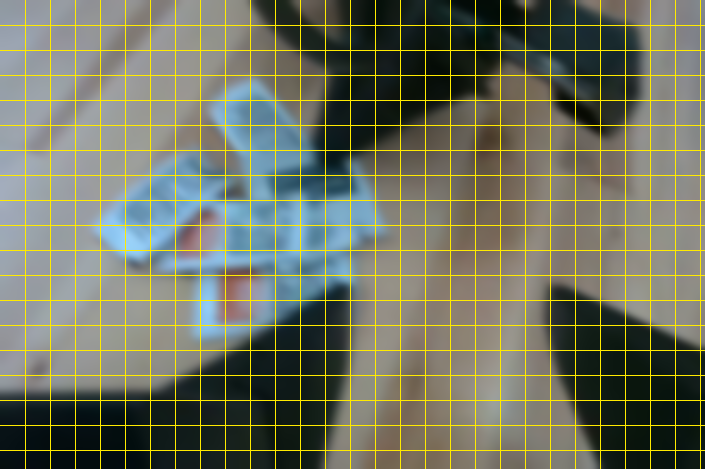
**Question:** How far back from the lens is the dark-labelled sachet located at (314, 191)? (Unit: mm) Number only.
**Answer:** 194

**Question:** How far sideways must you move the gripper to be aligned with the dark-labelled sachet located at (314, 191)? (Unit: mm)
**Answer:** left 52

